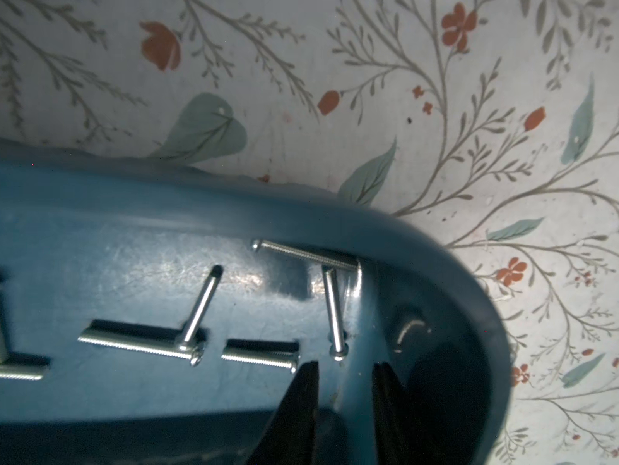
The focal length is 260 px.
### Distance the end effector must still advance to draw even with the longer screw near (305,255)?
About 0.027 meters

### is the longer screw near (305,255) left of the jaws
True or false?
True

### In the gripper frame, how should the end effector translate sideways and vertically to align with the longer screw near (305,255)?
Left 0.018 meters / up 0.031 meters

